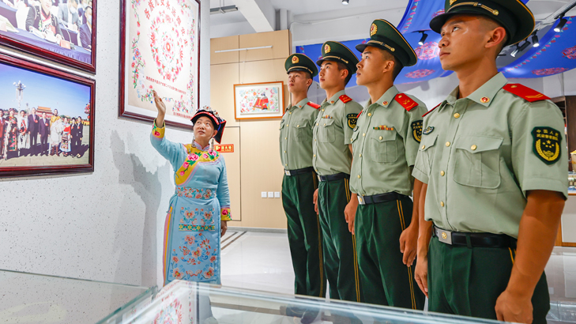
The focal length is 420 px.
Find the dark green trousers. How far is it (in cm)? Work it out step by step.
Position in the image: (304, 233)
Edges: (296, 175), (312, 295)
Size in the image = √((312 - 296)² + (295 - 175)²) = 121 px
True size ≈ 82.0 cm
Distance from the camera = focal length · true size / size in the image = 420 · 82.0 / 121 = 284.6 cm
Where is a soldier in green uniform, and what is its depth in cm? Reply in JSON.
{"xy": [336, 190], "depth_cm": 245.0}
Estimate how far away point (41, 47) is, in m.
1.773
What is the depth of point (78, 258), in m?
1.957
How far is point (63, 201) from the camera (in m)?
1.882
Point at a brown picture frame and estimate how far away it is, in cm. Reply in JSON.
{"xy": [123, 30], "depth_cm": 230.1}
